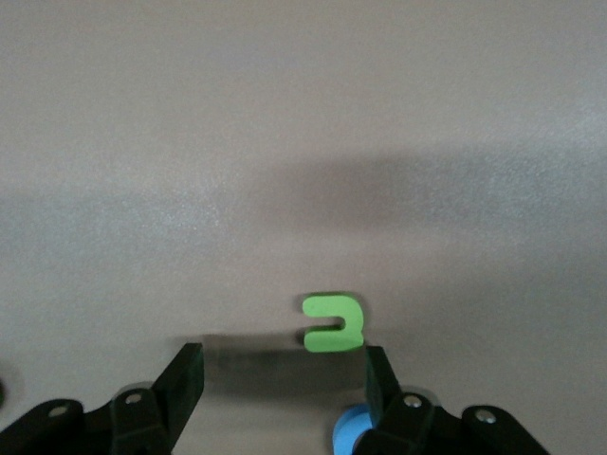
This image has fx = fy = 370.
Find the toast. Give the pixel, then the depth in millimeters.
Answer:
not in view
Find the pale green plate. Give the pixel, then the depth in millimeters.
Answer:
can't see any pale green plate
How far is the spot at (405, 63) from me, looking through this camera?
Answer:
146 mm
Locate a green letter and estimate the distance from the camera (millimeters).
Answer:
(352, 322), 147 mm
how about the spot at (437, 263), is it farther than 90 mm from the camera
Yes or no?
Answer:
yes
